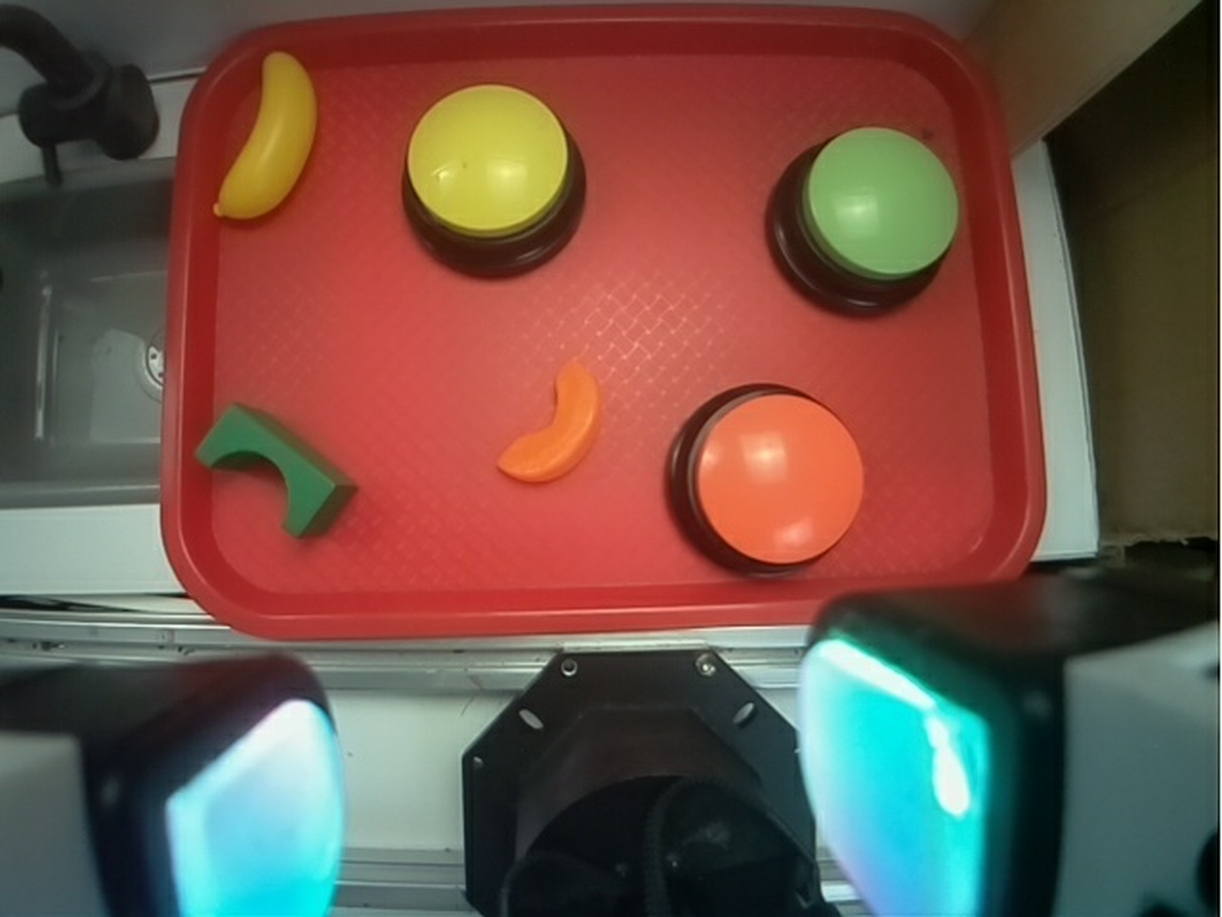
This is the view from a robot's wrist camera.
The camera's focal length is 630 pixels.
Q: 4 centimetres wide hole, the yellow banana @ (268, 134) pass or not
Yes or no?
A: Yes.
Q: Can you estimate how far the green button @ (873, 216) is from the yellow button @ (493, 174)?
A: It comes to 16.9 centimetres.
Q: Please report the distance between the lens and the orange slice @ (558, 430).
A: I'd estimate 28.3 centimetres.
